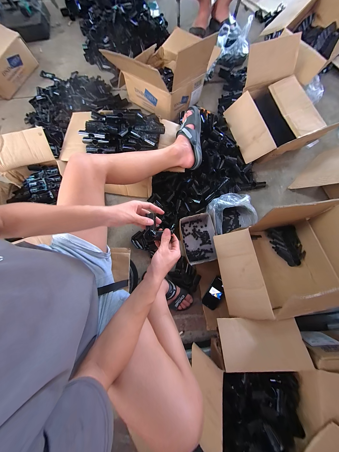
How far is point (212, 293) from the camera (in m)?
0.67
